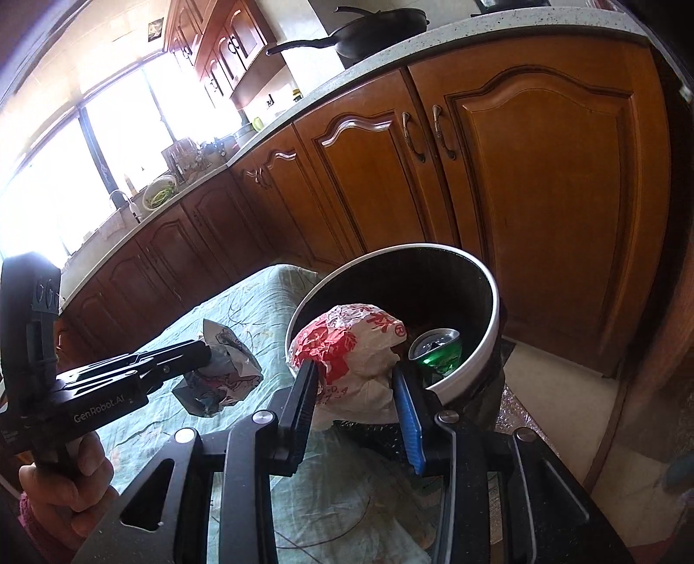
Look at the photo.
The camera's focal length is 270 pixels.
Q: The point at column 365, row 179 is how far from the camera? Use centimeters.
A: Looking through the camera, the point at column 365, row 179 is about 65.5 centimeters away.
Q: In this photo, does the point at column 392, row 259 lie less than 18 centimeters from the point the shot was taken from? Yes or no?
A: no
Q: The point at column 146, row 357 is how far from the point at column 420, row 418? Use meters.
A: The point at column 146, row 357 lies at a distance from the point at column 420, row 418 of about 0.180 meters.
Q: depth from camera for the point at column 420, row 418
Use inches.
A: The distance between the lens and the point at column 420, row 418 is 3.0 inches.
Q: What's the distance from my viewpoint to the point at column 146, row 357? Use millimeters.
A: The z-distance from the camera to the point at column 146, row 357 is 144 millimeters.
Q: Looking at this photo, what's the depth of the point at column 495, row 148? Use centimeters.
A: The z-distance from the camera to the point at column 495, row 148 is 35.6 centimeters.
